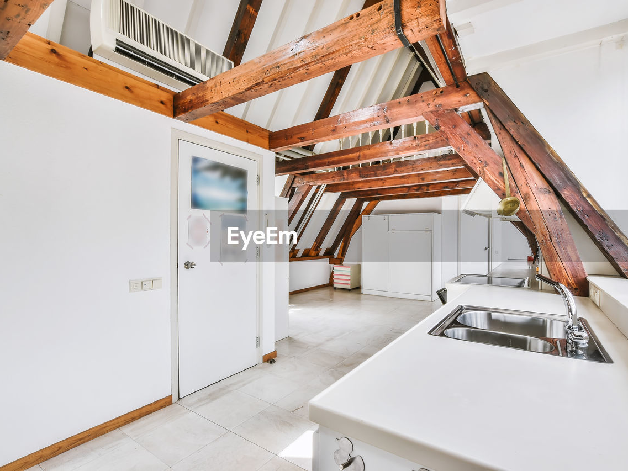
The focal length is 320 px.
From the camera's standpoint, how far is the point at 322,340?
391 cm

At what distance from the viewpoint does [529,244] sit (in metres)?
4.83

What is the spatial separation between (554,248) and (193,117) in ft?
8.70

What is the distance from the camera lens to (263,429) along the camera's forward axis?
2.11 meters

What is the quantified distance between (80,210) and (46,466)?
140 cm

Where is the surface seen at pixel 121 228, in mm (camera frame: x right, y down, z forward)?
(-1244, -43, 2098)

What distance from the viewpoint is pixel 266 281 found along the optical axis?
3232 mm

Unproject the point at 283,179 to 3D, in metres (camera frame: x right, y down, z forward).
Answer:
(-0.50, -0.92, 5.27)

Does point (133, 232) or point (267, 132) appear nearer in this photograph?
point (133, 232)

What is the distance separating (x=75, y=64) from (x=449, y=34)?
2217mm

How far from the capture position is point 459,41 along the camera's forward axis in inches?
80.1

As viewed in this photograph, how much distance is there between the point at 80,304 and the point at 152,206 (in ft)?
2.45

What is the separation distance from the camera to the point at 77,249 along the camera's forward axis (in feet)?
6.22

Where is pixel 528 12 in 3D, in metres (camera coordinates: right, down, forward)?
(1.17, -1.22, 1.75)

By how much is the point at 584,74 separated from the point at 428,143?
157cm

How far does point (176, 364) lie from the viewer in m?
2.43

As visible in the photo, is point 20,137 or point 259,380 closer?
point 20,137

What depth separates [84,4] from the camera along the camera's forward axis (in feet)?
6.26

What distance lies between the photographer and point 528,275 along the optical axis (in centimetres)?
332

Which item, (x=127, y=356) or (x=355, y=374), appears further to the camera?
(x=127, y=356)

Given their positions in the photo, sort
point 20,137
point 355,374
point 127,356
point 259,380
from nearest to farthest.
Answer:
point 355,374
point 20,137
point 127,356
point 259,380

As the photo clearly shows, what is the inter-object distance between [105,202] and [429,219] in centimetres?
548

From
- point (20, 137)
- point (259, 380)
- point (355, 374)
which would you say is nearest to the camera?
point (355, 374)
